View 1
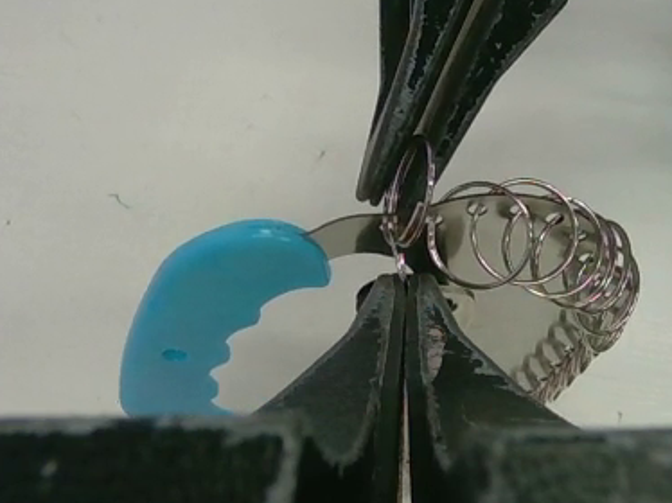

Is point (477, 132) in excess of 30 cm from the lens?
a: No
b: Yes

b

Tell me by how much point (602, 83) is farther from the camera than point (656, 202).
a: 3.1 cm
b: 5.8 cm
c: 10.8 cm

b

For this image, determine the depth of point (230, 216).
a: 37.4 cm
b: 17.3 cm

a

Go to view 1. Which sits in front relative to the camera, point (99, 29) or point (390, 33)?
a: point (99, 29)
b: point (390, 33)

b

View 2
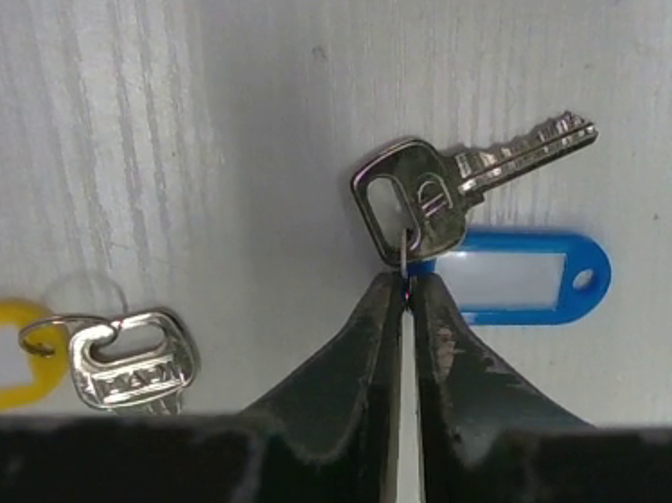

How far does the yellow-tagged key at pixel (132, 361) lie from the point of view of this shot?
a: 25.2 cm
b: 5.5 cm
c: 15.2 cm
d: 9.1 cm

c

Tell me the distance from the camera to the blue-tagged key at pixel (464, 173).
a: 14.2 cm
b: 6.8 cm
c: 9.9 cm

a

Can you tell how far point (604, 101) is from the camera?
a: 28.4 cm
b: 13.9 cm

b

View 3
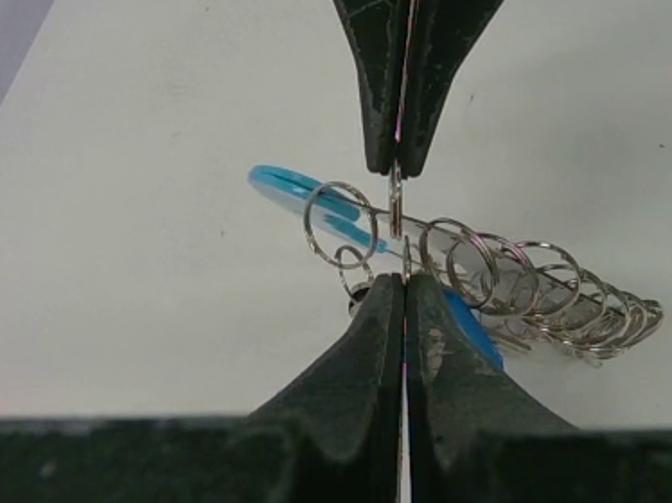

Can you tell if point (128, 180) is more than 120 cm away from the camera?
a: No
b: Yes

a

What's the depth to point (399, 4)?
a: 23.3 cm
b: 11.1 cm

b

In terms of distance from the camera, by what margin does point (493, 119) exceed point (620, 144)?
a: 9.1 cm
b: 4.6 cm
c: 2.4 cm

b

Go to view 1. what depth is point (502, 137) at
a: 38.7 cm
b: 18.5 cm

a

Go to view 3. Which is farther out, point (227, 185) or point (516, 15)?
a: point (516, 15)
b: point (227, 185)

b

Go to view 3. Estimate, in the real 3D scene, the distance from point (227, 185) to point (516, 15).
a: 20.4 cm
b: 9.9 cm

a

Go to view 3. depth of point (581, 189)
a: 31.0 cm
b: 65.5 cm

a

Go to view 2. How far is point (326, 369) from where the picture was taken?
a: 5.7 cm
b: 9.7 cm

b

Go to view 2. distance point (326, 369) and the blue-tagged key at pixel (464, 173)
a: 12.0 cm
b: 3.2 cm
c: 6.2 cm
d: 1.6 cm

c

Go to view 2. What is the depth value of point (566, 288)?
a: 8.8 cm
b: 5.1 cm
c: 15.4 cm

c

